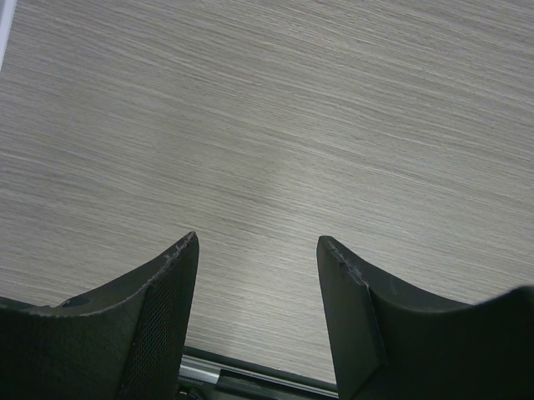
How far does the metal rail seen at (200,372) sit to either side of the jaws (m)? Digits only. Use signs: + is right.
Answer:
-0.065
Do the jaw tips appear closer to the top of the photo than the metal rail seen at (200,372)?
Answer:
yes
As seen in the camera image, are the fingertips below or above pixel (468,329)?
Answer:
above
